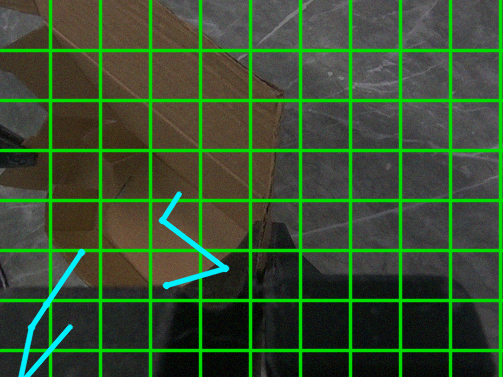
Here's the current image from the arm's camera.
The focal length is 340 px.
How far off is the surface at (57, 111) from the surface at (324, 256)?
0.228 metres.
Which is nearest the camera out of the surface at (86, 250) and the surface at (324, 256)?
The surface at (324, 256).
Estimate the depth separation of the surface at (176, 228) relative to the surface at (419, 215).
0.057 metres.
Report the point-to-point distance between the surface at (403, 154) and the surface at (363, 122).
0.041 metres.
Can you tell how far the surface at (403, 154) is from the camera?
0.251 metres.
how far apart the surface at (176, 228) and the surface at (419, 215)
0.195 metres.
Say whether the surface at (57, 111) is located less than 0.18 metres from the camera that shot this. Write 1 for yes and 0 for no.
0
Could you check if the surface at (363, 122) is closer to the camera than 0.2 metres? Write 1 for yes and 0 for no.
0
